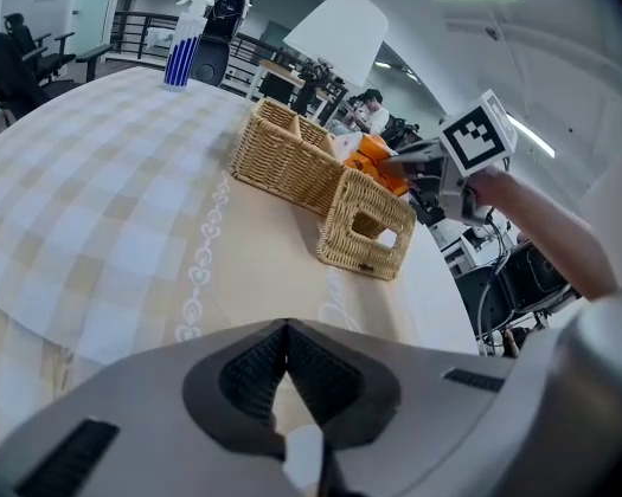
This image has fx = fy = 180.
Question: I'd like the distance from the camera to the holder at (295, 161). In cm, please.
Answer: around 21.2 centimetres

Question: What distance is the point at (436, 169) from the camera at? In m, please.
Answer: around 0.202 metres

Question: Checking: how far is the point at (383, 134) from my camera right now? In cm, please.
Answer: around 217.0 centimetres

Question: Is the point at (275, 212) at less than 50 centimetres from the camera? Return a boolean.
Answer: true

